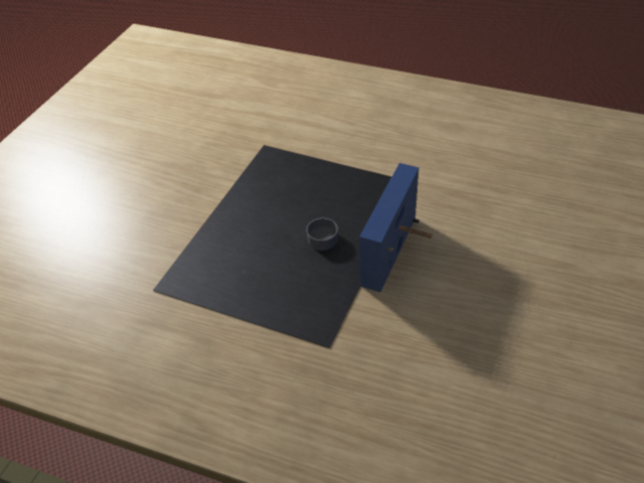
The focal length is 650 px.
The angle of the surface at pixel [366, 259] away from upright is 0°.
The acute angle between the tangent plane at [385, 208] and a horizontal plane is 0°.
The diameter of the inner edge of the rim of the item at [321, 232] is 49 mm.
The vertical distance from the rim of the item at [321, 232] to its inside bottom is 19 mm.
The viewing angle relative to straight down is 43°.
